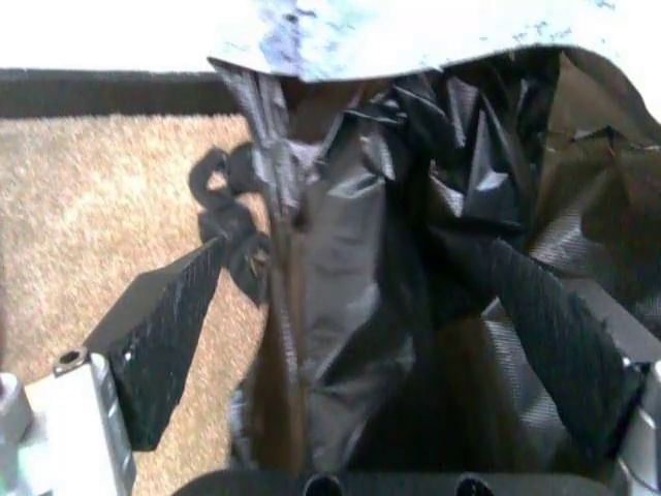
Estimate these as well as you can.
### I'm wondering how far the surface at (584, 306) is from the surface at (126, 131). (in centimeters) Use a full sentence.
The Euclidean distance from the surface at (126, 131) to the surface at (584, 306) measures 46.0 cm.

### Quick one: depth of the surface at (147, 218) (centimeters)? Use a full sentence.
From where the picture was taken, the surface at (147, 218) is about 37.5 cm away.

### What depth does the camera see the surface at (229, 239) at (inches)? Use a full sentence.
The camera sees the surface at (229, 239) at a depth of 15.5 in.

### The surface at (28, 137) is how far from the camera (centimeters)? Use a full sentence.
Measured from the camera, the surface at (28, 137) is 37.0 cm away.

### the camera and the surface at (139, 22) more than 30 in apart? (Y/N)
N

